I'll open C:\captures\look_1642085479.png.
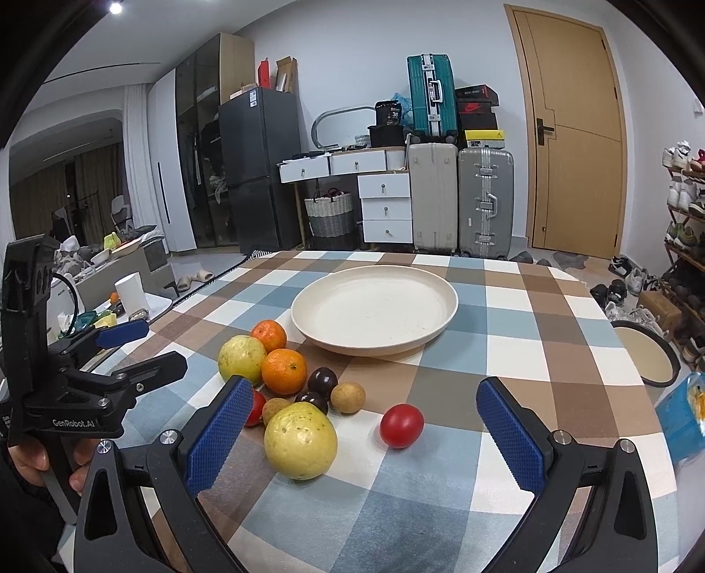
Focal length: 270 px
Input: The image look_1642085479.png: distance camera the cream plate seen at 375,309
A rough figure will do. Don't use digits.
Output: Thirty-six centimetres.
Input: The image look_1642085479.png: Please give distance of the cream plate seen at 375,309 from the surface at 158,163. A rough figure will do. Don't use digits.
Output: Four hundred fifty-five centimetres.
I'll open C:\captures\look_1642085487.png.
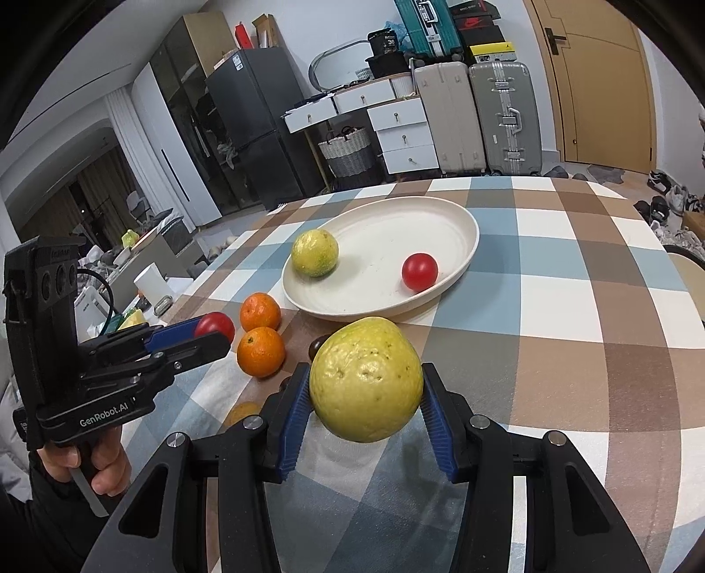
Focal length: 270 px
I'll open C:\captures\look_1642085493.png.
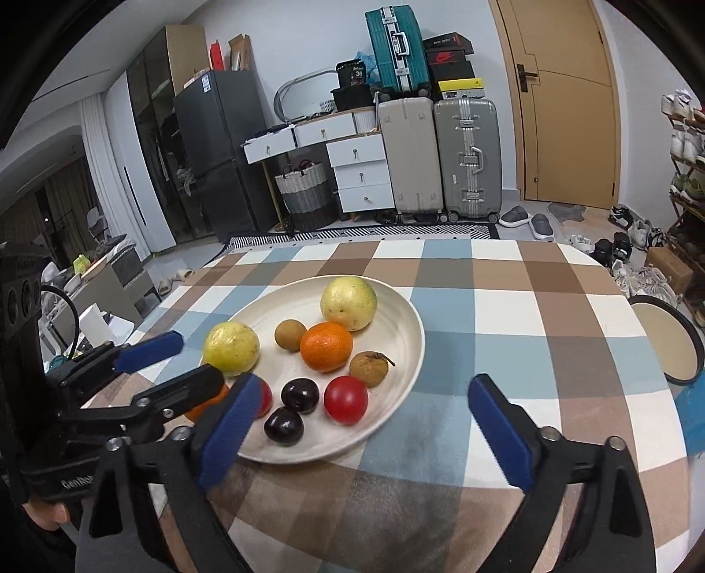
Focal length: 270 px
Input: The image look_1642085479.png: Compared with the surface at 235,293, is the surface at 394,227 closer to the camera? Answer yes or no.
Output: No.
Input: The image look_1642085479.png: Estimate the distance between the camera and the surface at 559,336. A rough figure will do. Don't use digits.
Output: Twenty-seven centimetres.
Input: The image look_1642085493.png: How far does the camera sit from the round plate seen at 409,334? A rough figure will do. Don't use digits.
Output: Twenty-three centimetres.
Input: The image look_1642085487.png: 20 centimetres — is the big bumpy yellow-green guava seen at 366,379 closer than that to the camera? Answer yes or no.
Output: Yes.
